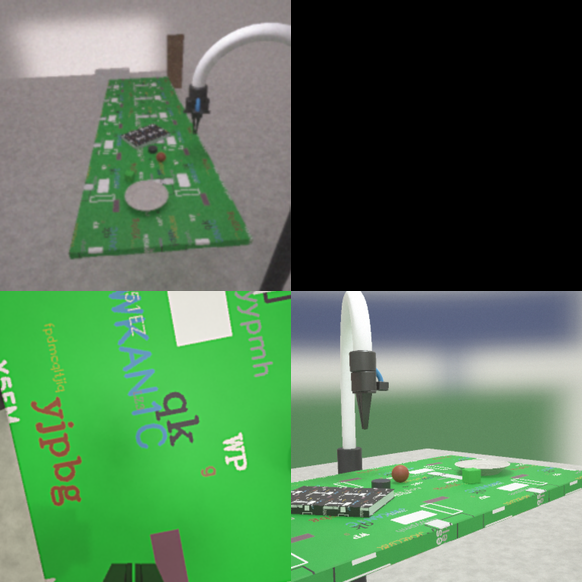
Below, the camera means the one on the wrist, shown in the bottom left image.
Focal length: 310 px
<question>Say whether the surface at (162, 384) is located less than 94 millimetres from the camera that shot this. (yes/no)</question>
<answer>No.</answer>
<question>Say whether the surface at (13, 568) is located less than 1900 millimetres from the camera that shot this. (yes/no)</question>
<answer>Yes.</answer>
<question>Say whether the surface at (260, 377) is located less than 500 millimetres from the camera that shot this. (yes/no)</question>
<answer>Yes.</answer>
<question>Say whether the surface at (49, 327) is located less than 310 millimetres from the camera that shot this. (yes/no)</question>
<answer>Yes.</answer>
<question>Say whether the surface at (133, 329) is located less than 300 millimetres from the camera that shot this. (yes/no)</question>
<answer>Yes.</answer>
